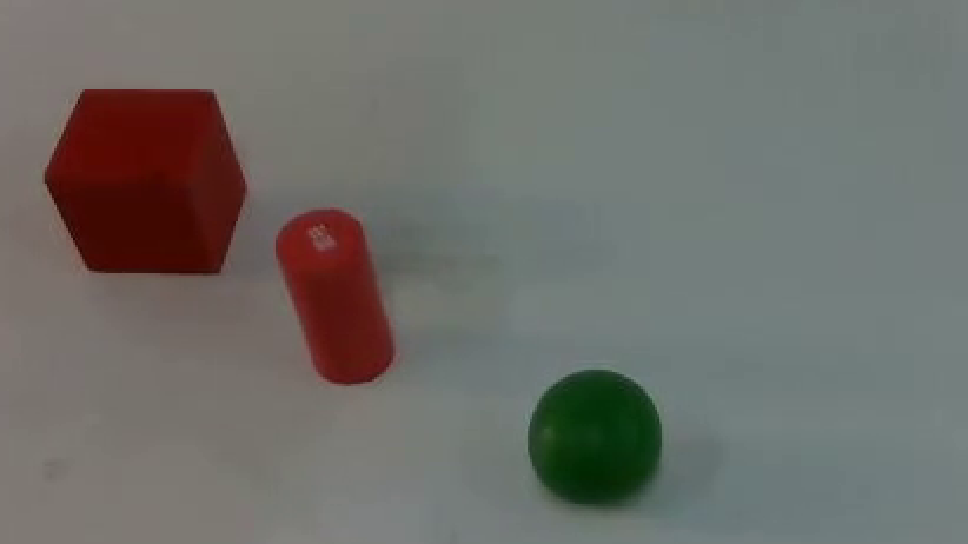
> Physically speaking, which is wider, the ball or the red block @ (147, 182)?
the red block
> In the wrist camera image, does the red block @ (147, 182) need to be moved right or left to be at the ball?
right
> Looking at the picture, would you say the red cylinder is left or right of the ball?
left
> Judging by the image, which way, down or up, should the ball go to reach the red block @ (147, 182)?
up
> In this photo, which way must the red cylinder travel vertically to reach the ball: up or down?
down
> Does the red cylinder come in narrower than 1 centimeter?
no
